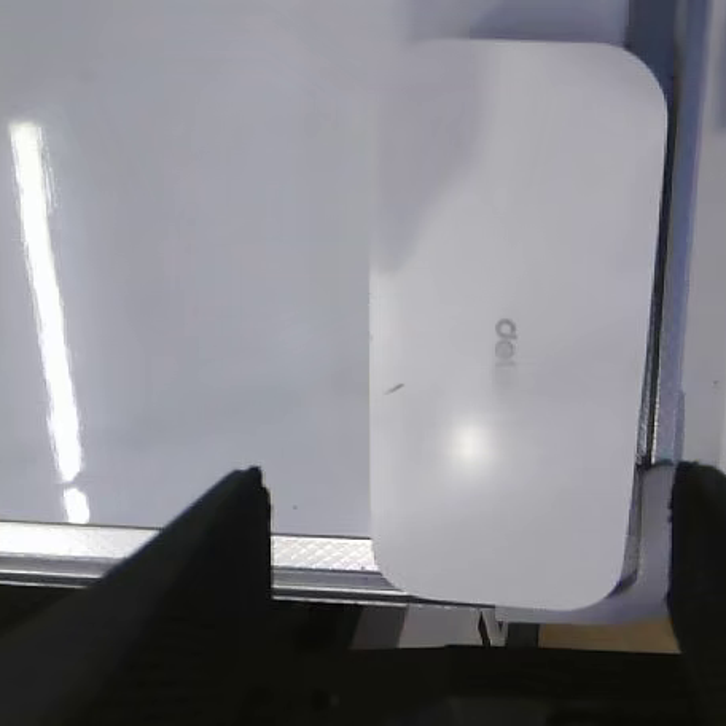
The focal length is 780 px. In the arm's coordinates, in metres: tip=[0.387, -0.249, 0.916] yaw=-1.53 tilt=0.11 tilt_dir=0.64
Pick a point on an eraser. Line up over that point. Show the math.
Eraser: at (510, 319)
Going straight down, the gripper lands at: (477, 386)
Offset right in the picture ≈ 0.008 m
Offset up in the picture ≈ 0.016 m
Picture right, in the arm's axes = (cos(yaw), sin(yaw)) = (cos(-1.53), sin(-1.53)) = (0.041, -0.999)
Picture up, in the arm's axes = (-sin(yaw), cos(yaw)) = (0.999, 0.041)
Move = offset right × picture right + offset up × picture up = 0.008 × (0.041, -0.999) + 0.016 × (0.999, 0.041) = (0.016, -0.007) m
Target = tip + move = (0.387, -0.249) + (0.016, -0.007) = (0.403, -0.256) m
Length of the move = √(0.016² + (-0.007)²) = 0.017 m
Lined up before the move (within 0.02 m)? 0.017 < 0.02, so yes
